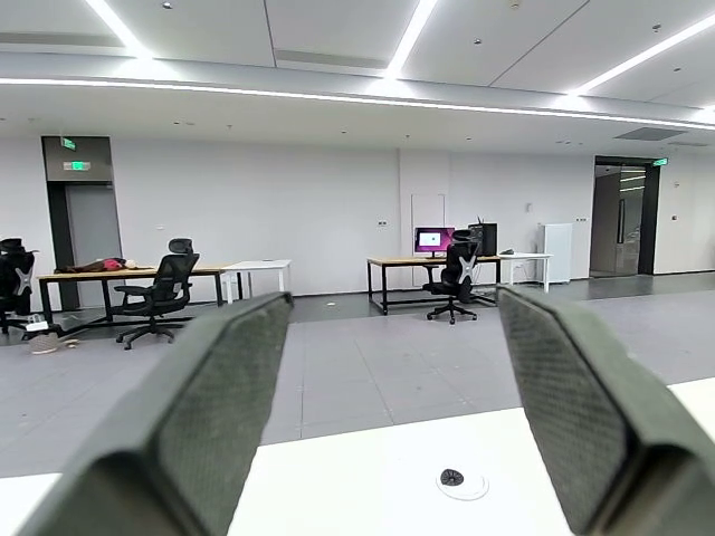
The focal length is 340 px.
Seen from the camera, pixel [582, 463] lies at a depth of 2.4 in.
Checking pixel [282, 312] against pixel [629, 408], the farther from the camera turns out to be pixel [282, 312].
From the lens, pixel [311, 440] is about 17.2 in away.
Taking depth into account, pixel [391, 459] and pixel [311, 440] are 4.3 in apart.
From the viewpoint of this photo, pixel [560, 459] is 2.7 in away.
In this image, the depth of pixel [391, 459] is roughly 15.8 in.
